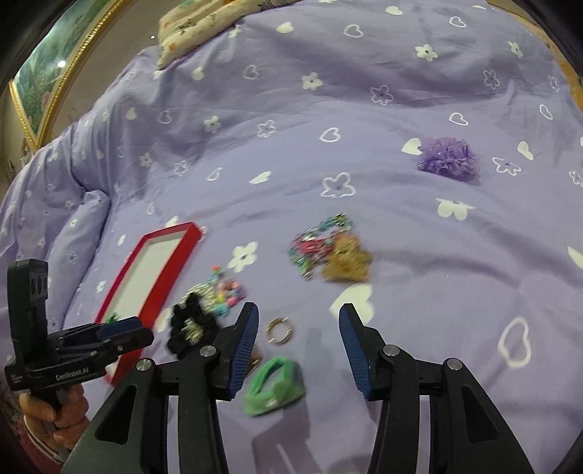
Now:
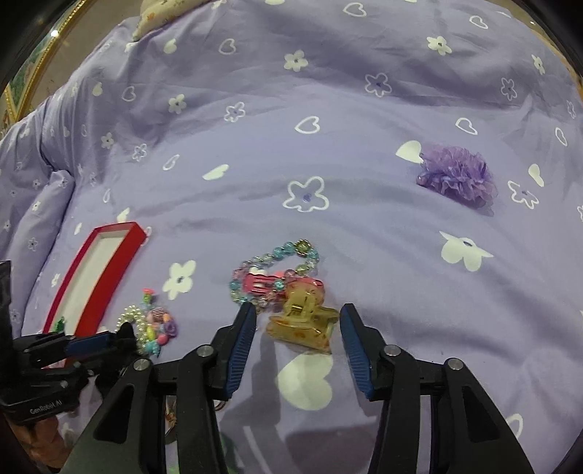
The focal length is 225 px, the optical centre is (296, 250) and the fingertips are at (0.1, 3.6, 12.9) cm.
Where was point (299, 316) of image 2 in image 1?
[345, 258]
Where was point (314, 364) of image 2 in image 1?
[359, 292]
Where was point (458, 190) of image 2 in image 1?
[448, 169]
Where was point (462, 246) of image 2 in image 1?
[452, 204]
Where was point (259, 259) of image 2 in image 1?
[310, 231]
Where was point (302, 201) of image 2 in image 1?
[335, 191]
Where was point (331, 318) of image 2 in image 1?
[366, 260]
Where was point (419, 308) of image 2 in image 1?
[426, 247]
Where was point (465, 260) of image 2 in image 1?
[455, 213]
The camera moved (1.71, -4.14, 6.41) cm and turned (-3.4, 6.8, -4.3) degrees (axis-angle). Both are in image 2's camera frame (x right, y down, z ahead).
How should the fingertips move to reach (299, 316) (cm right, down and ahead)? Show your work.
In image 1: (345, 258)
Lens distortion: small
Corrected for the turn = (345, 258) rotated by (3.4, -6.8, 4.3) degrees = (317, 247)
Parallax in y = 247 − 316 = -69 px
Pixels from centre = 247 − 250 = -3 px
Depth = (focal length × move down − pixels from centre × move ahead) / parallax = (225 × (-4.14) − (-3) × 6.41) / (-69) = (-931.5 − (-19.23)) / (-69) = -912.27 / (-69) = 13.2 cm
Right of the camera = (x − centre x) × depth / focal length = (299 − 296) × 13.2 / 225 = 0.2 cm
Down from the camera = (y − centre y) × depth / focal length = (316 − 250) × 13.2 / 225 = 3.9 cm
Offset = (right, down, depth) − fingertips = (0.2, 3.9, 13.2) − (0.1, 3.6, 12.9) = (0.1, 0.3, 0.3) cm
Between the fingers? yes
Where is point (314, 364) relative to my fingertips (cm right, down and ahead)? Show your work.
In image 1: (359, 292)
Lens distortion: too large to triangulate
Estimated depth ≈ 12.3 cm
Right of the camera ≈ 1.1 cm
Down from the camera ≈ 6.9 cm
Offset = (right, down, depth) − fingertips = (1.1, 6.9, 12.3) − (0.1, 3.6, 12.9) = (1.0, 3.3, -0.6) cm
Between the fingers? no
